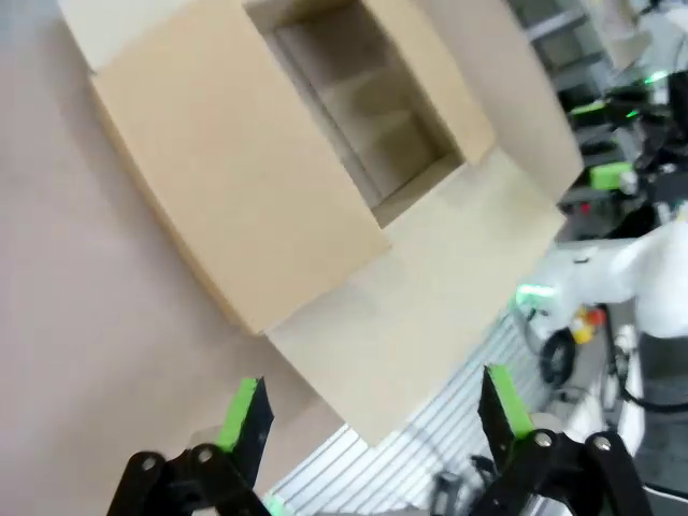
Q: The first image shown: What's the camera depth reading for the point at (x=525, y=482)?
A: 7.9 cm
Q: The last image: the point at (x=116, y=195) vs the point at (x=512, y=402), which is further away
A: The point at (x=116, y=195)
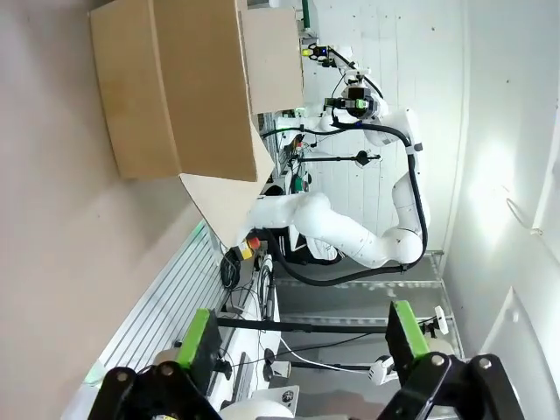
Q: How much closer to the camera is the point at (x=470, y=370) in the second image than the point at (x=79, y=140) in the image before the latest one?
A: 23.5 cm
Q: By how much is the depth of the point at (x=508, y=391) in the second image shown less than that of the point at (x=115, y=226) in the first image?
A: 27.3 cm
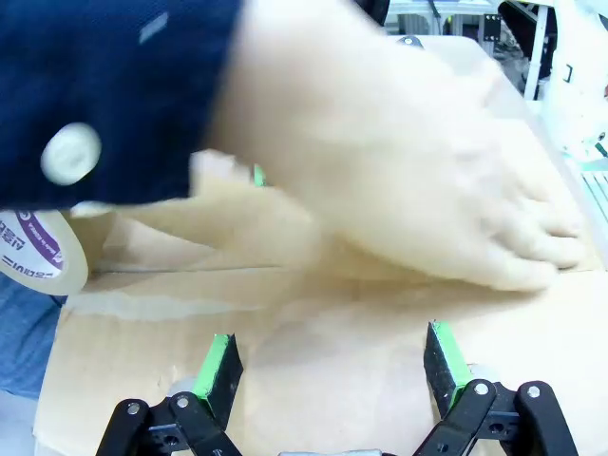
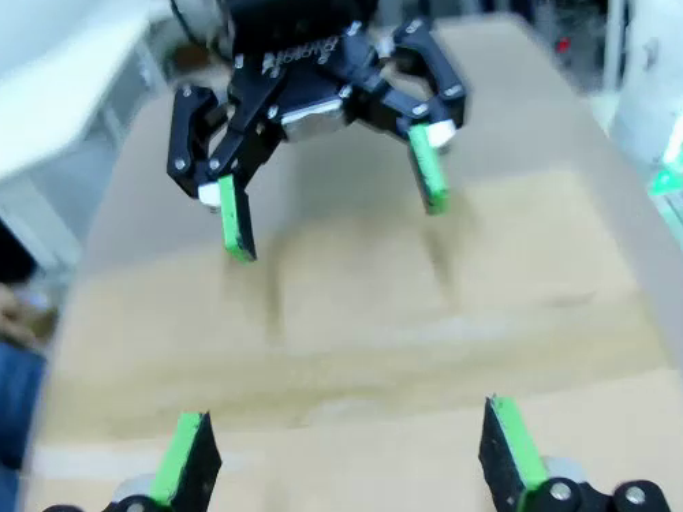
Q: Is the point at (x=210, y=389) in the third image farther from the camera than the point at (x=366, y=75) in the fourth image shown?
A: Nope
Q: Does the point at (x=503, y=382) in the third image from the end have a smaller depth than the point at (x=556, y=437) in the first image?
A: Yep
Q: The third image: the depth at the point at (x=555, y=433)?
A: 6.1 cm
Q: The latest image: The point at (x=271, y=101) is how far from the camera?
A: 26.6 cm
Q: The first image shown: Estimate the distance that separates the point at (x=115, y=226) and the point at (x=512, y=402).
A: 36.4 cm
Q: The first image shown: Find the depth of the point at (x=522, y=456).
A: 8.6 cm
